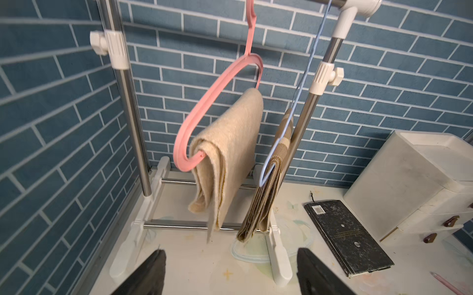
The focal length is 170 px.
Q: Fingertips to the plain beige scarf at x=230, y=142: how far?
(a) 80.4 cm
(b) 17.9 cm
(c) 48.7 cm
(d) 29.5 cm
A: b
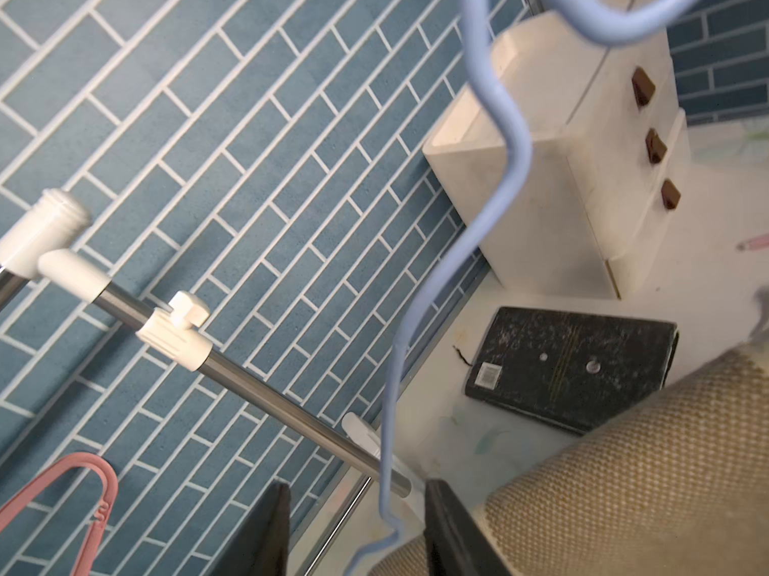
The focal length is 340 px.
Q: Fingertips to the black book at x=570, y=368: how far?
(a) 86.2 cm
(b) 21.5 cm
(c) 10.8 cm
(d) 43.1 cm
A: d
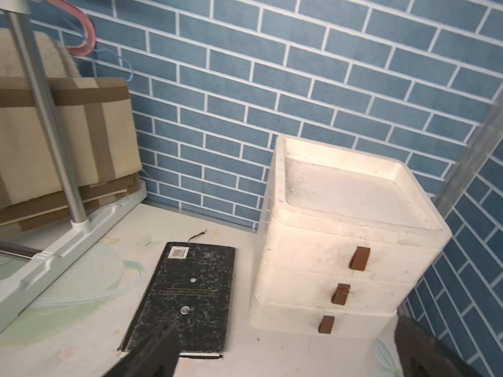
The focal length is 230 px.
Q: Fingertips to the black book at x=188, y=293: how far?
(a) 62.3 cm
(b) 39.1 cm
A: b
